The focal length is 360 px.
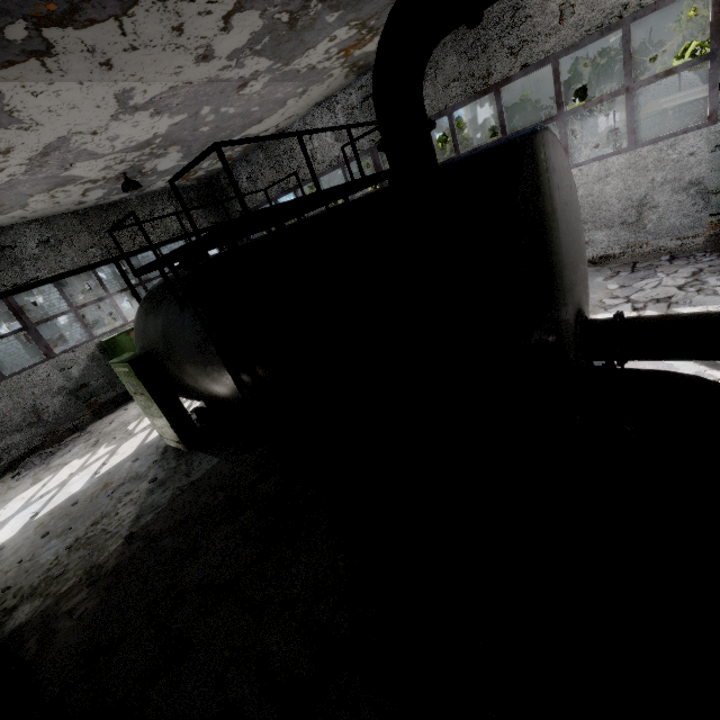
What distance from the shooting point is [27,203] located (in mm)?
10398

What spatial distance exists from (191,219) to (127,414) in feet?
35.0

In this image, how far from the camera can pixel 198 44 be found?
6.09 metres

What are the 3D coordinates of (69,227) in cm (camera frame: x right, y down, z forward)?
(-1041, -473, 1288)

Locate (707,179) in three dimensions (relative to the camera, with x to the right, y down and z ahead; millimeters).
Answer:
(7509, -3907, 7789)

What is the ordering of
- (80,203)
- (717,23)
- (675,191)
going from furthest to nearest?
(80,203) → (675,191) → (717,23)

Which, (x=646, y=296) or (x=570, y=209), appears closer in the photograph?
(x=570, y=209)

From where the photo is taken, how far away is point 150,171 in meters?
11.9

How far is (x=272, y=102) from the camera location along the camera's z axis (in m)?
10.1

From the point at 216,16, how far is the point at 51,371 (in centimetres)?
1234

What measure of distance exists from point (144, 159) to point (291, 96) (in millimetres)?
4684

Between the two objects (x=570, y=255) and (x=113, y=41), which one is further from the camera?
(x=113, y=41)

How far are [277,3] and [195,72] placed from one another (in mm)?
2149

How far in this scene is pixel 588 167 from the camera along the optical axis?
8.80 m

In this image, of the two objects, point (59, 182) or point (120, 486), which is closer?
point (120, 486)

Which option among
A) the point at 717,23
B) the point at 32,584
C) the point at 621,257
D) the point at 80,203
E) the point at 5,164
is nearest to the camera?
the point at 32,584

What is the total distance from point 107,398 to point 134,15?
12584 millimetres

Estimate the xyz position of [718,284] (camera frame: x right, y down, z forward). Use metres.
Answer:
(6.87, -1.46, 6.91)

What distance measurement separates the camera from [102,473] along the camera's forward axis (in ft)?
29.7

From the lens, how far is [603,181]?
8781 mm

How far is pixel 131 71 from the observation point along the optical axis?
6.10 metres

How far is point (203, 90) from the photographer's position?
7773mm

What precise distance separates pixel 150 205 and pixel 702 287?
58.8 ft
